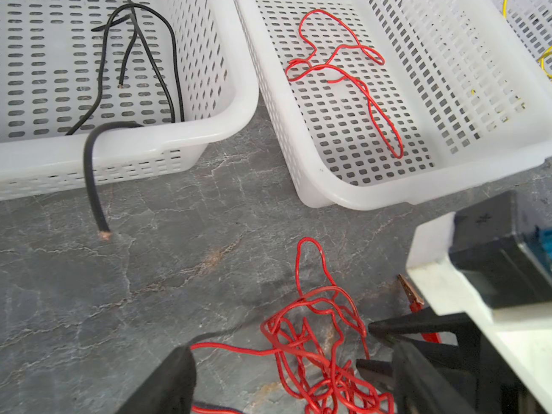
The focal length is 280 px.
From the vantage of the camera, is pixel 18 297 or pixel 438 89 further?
pixel 438 89

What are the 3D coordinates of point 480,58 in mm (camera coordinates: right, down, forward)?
(214, -145, 285)

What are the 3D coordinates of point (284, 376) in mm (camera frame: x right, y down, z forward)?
(7, 119, 219)

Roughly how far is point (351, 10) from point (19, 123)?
39.8 cm

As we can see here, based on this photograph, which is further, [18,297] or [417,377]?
[18,297]

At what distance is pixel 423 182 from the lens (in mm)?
179

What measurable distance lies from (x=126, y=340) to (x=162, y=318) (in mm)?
25

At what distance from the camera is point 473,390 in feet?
0.463

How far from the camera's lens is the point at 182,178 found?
10.05 inches

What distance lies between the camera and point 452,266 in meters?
0.107

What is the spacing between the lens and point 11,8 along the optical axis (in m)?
0.267

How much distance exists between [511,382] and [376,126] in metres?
0.247

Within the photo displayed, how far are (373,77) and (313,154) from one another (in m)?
0.244

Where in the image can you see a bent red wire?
[316,67]

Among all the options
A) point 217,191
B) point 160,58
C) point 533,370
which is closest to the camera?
point 533,370

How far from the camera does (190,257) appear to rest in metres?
0.234

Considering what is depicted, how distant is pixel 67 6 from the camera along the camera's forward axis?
283 mm

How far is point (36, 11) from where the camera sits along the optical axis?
0.894 feet
